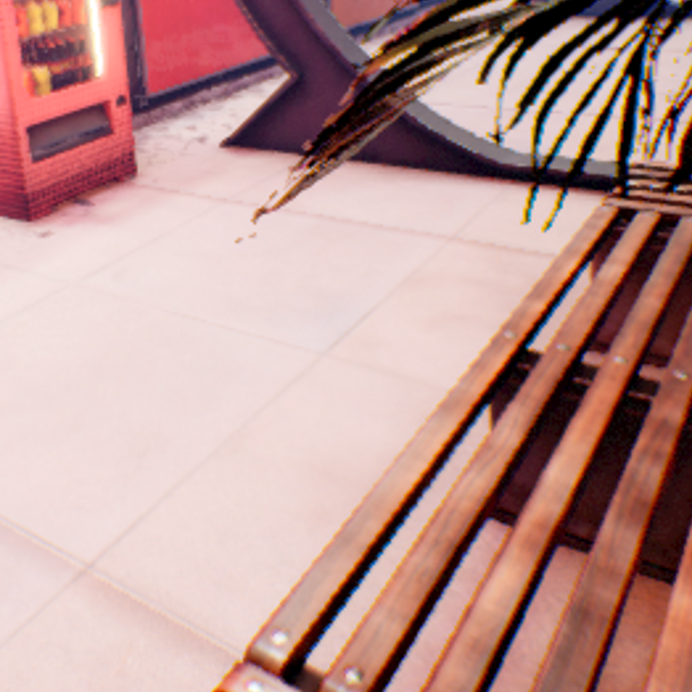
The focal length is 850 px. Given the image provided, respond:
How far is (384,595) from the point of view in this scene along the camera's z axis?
1.79 m

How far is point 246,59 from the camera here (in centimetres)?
857

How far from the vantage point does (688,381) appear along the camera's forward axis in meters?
2.50

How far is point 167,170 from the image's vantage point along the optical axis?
6.20 m

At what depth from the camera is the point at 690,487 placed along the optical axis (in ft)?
8.56

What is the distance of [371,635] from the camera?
5.62 ft

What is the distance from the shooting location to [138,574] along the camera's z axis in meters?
2.67

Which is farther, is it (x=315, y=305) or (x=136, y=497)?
(x=315, y=305)

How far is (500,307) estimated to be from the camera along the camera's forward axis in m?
4.24

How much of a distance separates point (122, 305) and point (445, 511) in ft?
8.61

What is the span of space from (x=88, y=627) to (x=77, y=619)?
4 cm

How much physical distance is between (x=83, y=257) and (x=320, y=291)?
4.75 ft

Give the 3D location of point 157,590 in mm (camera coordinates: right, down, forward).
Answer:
(-574, 700, 2619)

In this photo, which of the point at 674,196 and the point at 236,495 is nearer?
the point at 236,495

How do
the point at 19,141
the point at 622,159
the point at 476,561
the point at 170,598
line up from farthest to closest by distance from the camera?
the point at 19,141 > the point at 476,561 > the point at 170,598 > the point at 622,159

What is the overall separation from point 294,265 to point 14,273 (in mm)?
1579

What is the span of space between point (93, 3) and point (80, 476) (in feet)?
12.0

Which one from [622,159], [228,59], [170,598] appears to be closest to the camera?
[622,159]

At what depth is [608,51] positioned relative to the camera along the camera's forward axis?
9685mm

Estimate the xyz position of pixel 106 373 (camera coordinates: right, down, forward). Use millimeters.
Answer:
(-1042, 121, 3643)

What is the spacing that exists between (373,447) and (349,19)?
841 cm

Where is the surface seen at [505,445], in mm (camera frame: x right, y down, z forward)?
(351, 210, 2228)

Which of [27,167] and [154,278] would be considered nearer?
[154,278]
